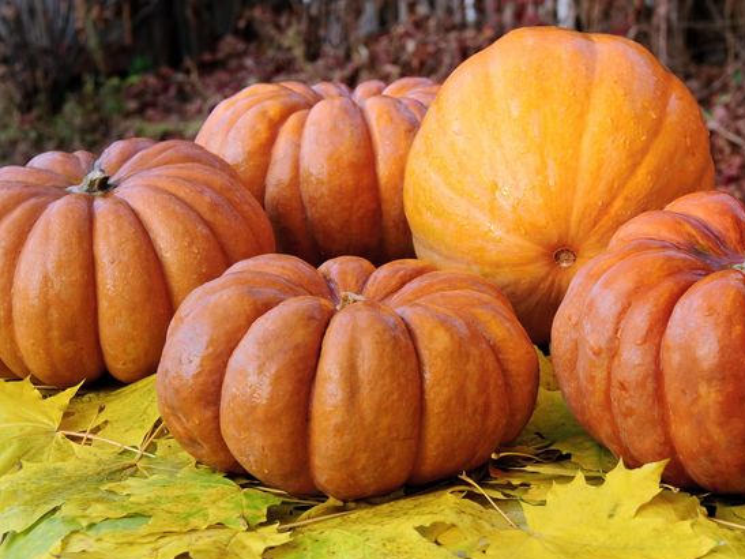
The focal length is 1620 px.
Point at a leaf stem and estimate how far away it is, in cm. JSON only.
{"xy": [104, 441], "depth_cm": 125.7}
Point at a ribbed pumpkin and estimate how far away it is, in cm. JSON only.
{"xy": [345, 374], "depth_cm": 111.1}
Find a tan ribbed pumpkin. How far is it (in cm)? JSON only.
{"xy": [324, 160], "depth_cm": 152.5}
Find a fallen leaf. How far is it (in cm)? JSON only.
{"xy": [591, 536], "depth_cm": 102.8}
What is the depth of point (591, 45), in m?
1.38
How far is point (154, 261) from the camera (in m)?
1.35
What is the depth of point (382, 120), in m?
1.55
